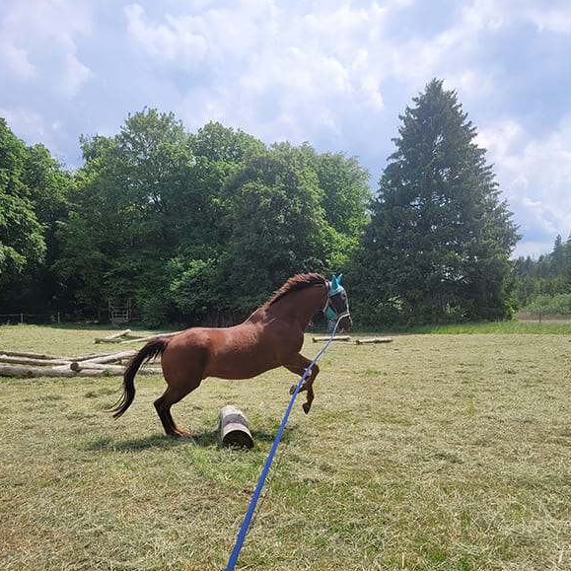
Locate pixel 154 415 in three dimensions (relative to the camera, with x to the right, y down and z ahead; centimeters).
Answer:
(-187, 185, 532)

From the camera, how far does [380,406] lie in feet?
19.1

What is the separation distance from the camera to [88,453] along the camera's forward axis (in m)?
3.93

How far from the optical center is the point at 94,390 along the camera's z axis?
700 centimetres

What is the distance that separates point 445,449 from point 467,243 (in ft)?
76.8

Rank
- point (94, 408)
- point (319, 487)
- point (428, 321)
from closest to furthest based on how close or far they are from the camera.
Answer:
point (319, 487)
point (94, 408)
point (428, 321)

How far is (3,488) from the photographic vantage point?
3.17m

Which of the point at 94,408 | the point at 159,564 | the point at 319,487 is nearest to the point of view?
the point at 159,564

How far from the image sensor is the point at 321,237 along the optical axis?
2792 cm

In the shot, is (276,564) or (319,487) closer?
(276,564)

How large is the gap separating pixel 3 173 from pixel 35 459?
97.4ft

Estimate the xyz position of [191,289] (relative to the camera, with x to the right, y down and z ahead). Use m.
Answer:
(-6.61, 0.27, 26.43)

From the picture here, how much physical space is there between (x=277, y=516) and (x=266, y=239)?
2301 centimetres

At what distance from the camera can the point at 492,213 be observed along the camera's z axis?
27400 millimetres

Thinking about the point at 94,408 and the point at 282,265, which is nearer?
the point at 94,408

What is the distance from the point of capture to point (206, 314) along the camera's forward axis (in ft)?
94.7

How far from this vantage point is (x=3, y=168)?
2705cm

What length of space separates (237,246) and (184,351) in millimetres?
21967

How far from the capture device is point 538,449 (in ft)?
13.3

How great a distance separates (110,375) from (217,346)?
549 centimetres

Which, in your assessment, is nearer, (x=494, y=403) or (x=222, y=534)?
(x=222, y=534)

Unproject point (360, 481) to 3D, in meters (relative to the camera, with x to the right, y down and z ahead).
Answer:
(0.65, 1.70, 3.25)

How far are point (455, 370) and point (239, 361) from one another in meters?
6.70
